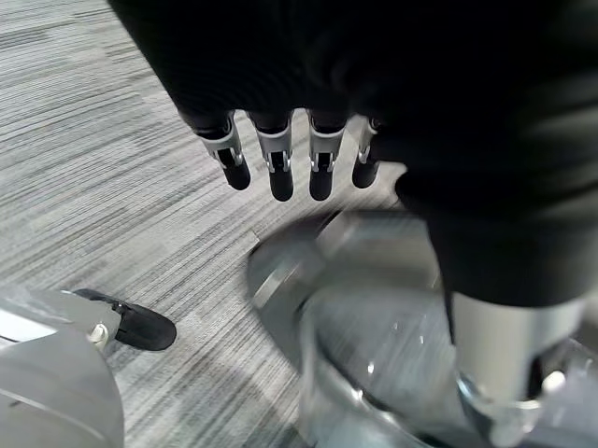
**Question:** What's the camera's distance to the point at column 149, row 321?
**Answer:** Depth: 49.0 cm.

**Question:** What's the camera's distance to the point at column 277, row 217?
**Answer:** Depth: 71.4 cm.

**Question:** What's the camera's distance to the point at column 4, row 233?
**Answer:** Depth: 45.8 cm.

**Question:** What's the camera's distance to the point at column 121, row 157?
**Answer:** Depth: 57.8 cm.

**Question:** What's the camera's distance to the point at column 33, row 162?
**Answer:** Depth: 50.6 cm.

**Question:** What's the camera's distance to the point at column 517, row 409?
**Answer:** Depth: 7.8 cm.

